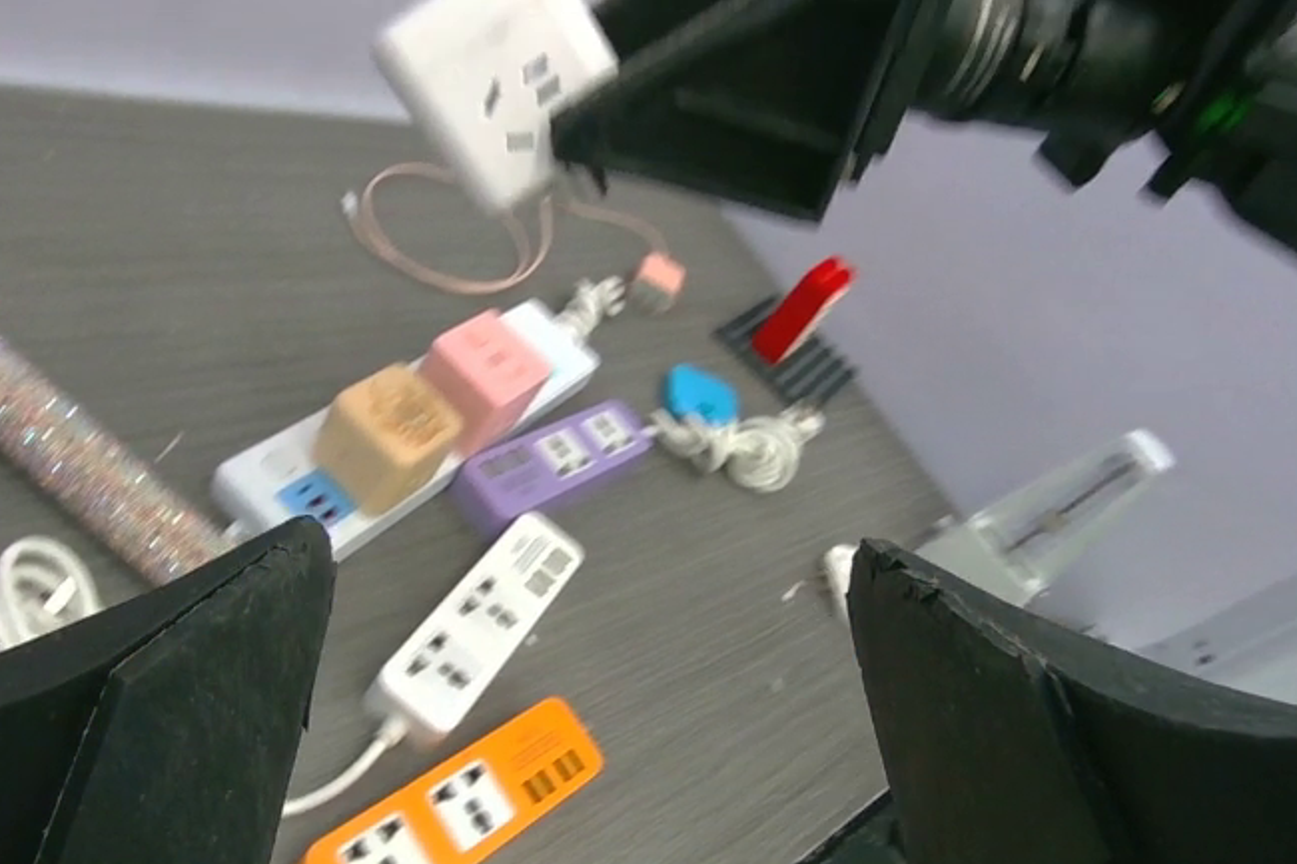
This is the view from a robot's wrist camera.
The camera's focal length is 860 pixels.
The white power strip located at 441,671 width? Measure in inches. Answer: 1.9 inches
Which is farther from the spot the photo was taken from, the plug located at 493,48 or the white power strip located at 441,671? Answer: the white power strip
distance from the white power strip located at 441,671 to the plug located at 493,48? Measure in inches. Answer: 12.9 inches
